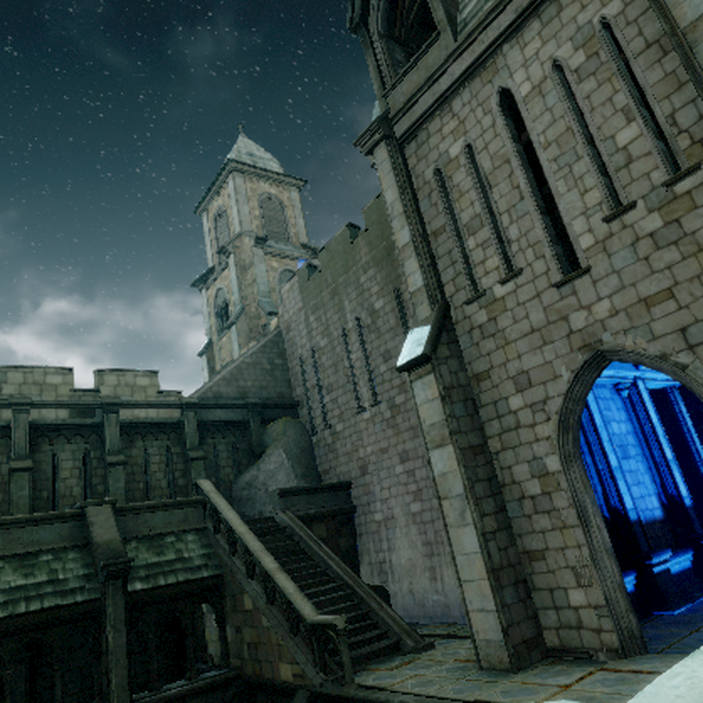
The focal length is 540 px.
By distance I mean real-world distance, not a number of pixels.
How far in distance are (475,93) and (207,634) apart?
16.0 m

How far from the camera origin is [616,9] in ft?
32.9

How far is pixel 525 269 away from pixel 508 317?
1.00 meters

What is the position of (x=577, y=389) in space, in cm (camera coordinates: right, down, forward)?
(419, 71, 1029)

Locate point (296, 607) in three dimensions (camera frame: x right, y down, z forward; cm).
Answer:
(-123, 570, 1186)

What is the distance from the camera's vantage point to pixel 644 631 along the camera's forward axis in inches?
426

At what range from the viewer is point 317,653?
1138 centimetres

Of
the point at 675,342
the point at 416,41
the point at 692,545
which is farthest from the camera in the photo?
the point at 416,41

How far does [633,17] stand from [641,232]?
12.6 ft

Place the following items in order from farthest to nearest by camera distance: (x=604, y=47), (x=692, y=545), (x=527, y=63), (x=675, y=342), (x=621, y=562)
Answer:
(x=692, y=545) → (x=621, y=562) → (x=527, y=63) → (x=604, y=47) → (x=675, y=342)

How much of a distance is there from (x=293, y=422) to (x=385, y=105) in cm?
1247

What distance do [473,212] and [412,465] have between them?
8.66 meters

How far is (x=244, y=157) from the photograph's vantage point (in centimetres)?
3536

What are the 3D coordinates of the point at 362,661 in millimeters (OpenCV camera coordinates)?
(224, 7046, 12198)

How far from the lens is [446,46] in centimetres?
1286

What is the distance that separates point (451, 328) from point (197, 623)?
39.8 feet

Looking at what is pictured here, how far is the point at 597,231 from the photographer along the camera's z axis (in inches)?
395

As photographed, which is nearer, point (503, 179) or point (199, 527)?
point (503, 179)

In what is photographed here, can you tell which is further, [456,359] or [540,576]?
[456,359]

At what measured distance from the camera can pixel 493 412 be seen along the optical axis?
1154 centimetres

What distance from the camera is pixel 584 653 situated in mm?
9719

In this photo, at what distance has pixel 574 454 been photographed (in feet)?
34.0
